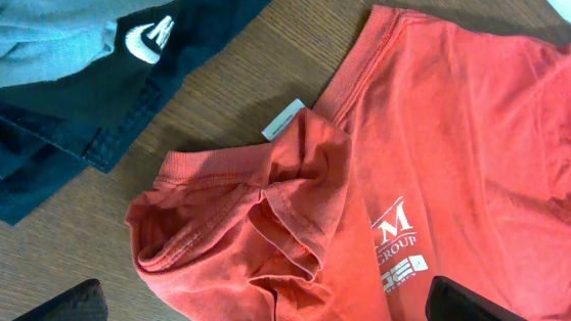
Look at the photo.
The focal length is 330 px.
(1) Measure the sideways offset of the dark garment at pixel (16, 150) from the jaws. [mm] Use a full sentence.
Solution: The horizontal offset in the image from the tool tip to the dark garment at pixel (16, 150) is 119 mm to the left.
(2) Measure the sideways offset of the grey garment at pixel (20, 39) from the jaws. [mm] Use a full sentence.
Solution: The horizontal offset in the image from the tool tip to the grey garment at pixel (20, 39) is 85 mm to the left.
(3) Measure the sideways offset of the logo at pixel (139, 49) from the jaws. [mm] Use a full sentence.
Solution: The horizontal offset in the image from the tool tip to the logo at pixel (139, 49) is 56 mm to the left.
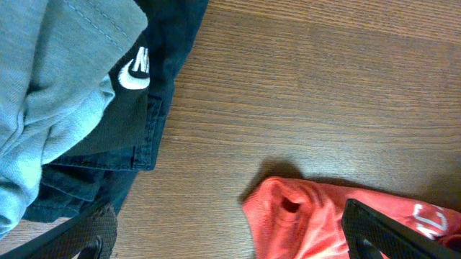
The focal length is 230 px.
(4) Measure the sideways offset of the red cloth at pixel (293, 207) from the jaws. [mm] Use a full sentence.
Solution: The horizontal offset in the image from the tool tip to the red cloth is 57 mm to the right.
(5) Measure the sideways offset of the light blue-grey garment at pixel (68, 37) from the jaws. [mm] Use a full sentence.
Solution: The horizontal offset in the image from the tool tip to the light blue-grey garment is 61 mm to the left.
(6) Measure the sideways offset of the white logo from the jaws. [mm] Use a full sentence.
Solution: The horizontal offset in the image from the tool tip to the white logo is 54 mm to the left.
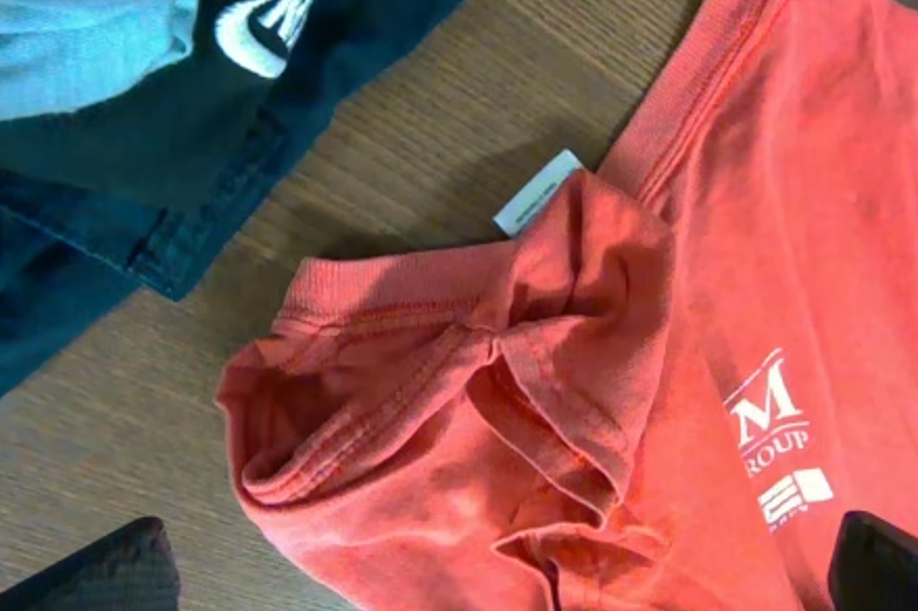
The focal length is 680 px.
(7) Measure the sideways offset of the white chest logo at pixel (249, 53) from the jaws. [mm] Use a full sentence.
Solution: The horizontal offset in the image from the tool tip to the white chest logo at pixel (249, 53) is 55 mm to the left.
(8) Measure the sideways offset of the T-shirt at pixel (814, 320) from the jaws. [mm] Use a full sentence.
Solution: The horizontal offset in the image from the tool tip to the T-shirt at pixel (814, 320) is 115 mm to the right.
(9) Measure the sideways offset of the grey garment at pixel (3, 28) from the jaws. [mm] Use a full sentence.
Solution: The horizontal offset in the image from the tool tip to the grey garment at pixel (3, 28) is 85 mm to the left.
